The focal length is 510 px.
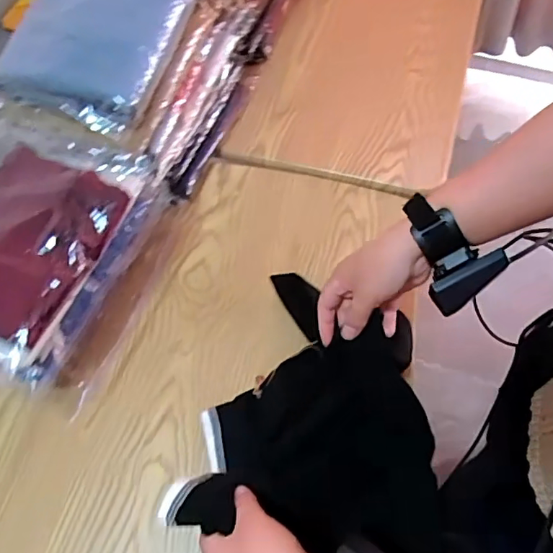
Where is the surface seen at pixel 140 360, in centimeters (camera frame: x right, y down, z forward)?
(-16.3, 10.1, 63.1)

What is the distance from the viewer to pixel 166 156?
662 millimetres

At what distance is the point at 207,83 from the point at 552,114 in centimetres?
47.3

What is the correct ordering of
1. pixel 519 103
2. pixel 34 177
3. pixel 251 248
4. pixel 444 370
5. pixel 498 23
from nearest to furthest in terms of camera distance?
pixel 34 177 < pixel 251 248 < pixel 444 370 < pixel 498 23 < pixel 519 103

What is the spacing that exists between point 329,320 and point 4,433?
38.6 centimetres

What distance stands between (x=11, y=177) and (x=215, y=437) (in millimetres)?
376

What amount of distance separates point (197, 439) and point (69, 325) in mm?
190

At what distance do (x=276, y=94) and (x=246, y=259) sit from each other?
31.4 centimetres

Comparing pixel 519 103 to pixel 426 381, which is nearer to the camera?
pixel 426 381

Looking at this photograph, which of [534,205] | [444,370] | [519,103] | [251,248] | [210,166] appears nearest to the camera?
[534,205]

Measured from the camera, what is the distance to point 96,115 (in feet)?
1.94

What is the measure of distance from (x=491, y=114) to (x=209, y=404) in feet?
5.69

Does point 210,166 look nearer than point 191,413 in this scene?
No

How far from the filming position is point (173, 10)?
0.60 metres

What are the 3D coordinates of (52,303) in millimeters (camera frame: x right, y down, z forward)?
(-221, 26, 521)

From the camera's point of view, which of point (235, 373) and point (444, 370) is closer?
point (235, 373)

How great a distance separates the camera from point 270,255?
2.235 feet

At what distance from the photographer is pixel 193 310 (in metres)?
0.66

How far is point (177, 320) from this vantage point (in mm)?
642

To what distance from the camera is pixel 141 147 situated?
24.17 inches

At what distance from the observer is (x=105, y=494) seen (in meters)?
0.57

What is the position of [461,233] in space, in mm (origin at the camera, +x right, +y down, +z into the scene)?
(153, -36, 416)

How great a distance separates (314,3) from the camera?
927mm
